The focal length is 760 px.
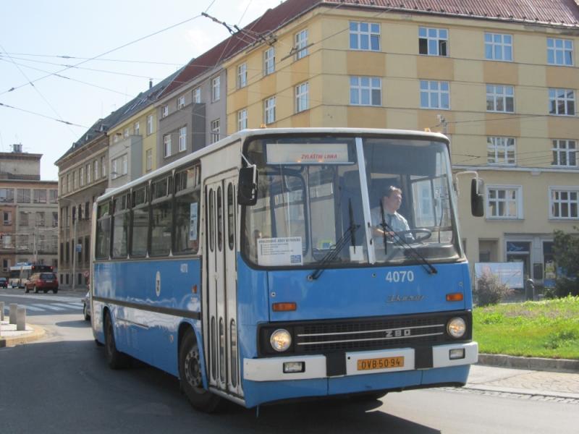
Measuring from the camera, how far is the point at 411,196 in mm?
7574

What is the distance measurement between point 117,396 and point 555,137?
121 feet

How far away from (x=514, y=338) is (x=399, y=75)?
1068 inches

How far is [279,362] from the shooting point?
6.73 m

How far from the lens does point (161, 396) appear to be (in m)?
10.1

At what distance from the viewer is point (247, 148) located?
24.2 ft

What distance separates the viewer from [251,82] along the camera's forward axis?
43.3m

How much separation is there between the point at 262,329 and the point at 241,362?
450 mm

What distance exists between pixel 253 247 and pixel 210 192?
57.6 inches

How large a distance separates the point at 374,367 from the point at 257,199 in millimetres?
1883

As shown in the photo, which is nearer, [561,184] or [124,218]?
[124,218]

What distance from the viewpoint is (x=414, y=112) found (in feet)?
128

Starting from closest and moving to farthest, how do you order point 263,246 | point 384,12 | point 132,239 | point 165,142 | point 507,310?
1. point 263,246
2. point 132,239
3. point 507,310
4. point 384,12
5. point 165,142

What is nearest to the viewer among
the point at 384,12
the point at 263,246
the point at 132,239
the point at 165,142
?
the point at 263,246

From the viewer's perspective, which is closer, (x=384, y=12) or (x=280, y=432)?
(x=280, y=432)

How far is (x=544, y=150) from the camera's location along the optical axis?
137 ft

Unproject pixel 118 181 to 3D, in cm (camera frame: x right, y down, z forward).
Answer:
(-1423, -292, 6338)

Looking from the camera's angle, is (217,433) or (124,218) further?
(124,218)

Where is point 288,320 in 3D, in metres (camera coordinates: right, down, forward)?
(-0.01, 0.93, 6.87)

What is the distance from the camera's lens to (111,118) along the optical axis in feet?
247

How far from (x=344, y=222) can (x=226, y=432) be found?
2.43 meters

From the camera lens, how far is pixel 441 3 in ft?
133

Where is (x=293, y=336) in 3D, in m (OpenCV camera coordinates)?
(0.04, 1.08, 6.85)
